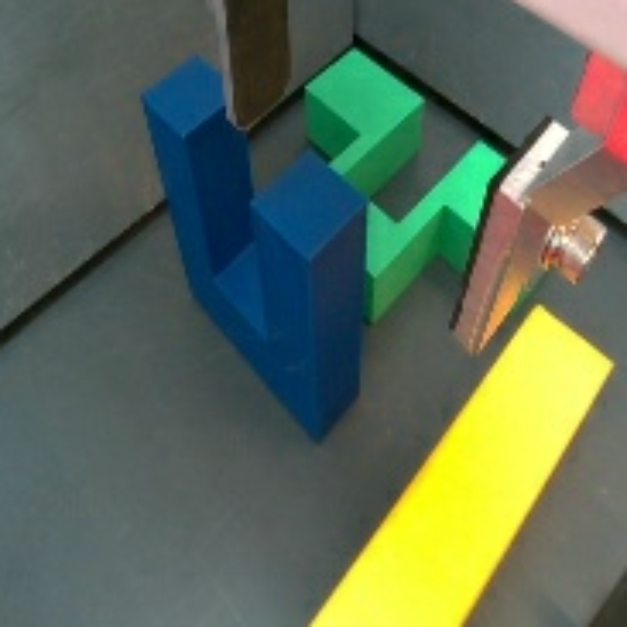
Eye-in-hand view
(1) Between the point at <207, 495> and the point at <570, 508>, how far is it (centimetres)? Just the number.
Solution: 16.4
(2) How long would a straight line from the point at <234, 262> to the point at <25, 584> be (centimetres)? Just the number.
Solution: 14.0
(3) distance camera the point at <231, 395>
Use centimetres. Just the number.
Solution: 27.1
